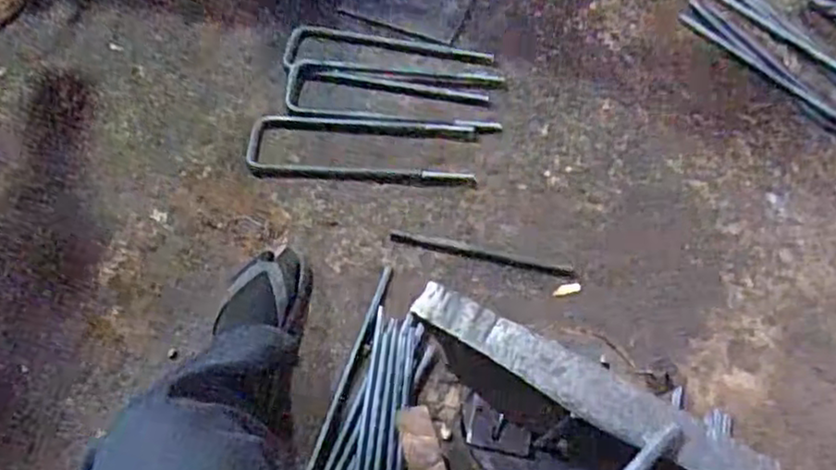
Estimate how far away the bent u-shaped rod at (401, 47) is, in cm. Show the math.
Endpoints: (285, 46), (494, 57)
Actual size ≈ 37.4 cm
Apparent size = √((494 − 285)² + (57 − 46)²) = 209 px
Focal length ≈ 670 px
Distance from the camera = focal length × actual size ÷ apparent size = 670 × 37.4 ÷ 209 = 119.9 cm
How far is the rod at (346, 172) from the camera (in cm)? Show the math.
Endpoints: (245, 163), (475, 176)
Actual size ≈ 37.7 cm
Apparent size = √((475 − 245)² + (176 − 163)²) = 230 px
Distance from the camera = focal length × actual size ÷ apparent size = 670 × 37.7 ÷ 230 = 109.8 cm
